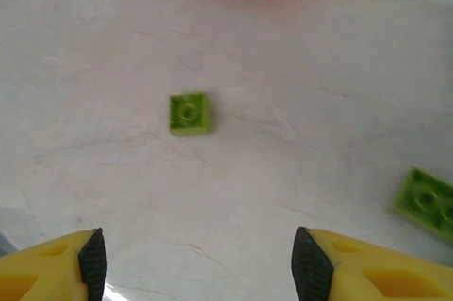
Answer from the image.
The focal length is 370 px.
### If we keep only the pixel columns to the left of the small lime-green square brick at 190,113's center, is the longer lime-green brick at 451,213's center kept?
no

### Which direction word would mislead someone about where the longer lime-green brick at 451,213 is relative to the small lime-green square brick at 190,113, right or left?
left

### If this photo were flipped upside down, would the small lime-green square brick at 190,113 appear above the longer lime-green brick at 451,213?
no

